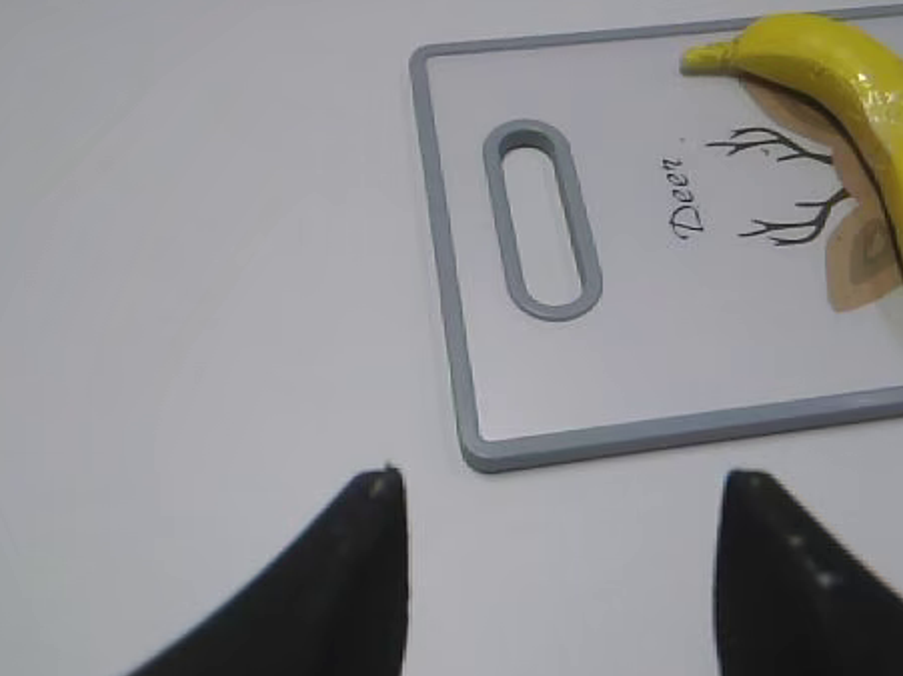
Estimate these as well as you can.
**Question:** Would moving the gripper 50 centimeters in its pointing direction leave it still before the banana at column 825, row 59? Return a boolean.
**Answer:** False

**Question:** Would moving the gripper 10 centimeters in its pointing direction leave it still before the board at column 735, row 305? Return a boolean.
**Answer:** True

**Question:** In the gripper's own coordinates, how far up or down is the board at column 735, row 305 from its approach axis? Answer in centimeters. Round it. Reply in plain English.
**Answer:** The up/down offset of the board at column 735, row 305 from the tool axis, in the gripper frame, is 8 centimeters down.

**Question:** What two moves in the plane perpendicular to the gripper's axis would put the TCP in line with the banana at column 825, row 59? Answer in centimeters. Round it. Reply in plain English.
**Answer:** The move is 12 centimeters to the right and 1 centimeter up.

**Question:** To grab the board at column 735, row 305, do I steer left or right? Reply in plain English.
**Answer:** I'm going with right.

